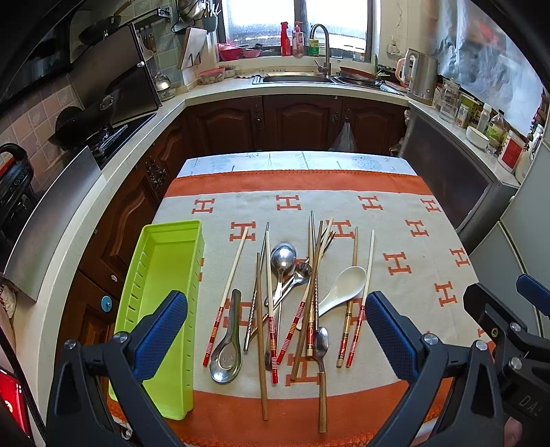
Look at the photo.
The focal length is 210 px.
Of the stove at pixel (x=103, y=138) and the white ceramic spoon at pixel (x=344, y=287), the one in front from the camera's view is the white ceramic spoon.
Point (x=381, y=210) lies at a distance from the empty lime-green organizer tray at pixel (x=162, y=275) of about 17.2 in.
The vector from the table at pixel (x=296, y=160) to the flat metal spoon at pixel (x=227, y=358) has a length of 18.5 in.
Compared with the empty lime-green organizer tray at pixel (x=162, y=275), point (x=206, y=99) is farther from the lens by 17.6 in.
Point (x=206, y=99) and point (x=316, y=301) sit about 36.1 in from each other.
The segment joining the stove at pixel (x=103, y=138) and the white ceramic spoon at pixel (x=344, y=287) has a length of 34.1 in.
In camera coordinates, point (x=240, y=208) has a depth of 16.3 in.
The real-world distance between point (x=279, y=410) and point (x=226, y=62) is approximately 62.6 in.
